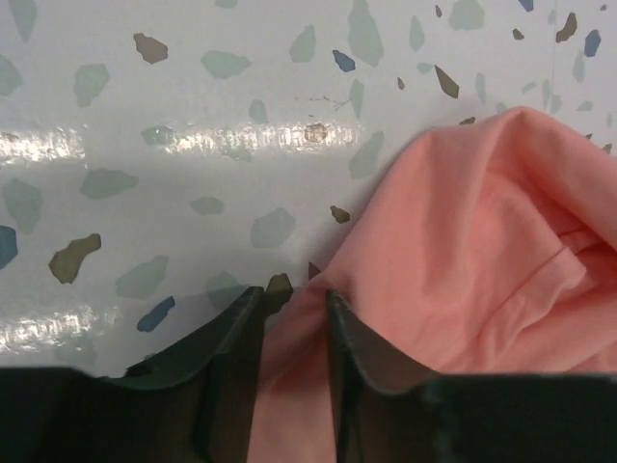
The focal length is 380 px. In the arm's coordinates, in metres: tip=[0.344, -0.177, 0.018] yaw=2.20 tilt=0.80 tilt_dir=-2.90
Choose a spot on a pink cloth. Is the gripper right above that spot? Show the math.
Pink cloth: at (476, 260)
Where the gripper would land: (287, 291)
Gap right in the image ≈ 0.089 m
Gap up in the image ≈ 0.009 m
Image right, in the arm's axes = (cos(yaw), sin(yaw)) = (cos(2.20), sin(2.20)) = (-0.589, 0.808)
Image up, in the arm's axes = (-sin(yaw), cos(yaw)) = (-0.808, -0.589)
Move = gap right × image right + gap up × image up = 0.089 × (-0.589, 0.808) + 0.009 × (-0.808, -0.589) = (-0.060, 0.067) m
Target = tip + move = (0.344, -0.177) + (-0.060, 0.067) = (0.284, -0.110) m
Distance to move = √((-0.060)² + 0.067²) = 0.090 m
Lined up (within 0.02 m)? 0.090 ≥ 0.02, so no
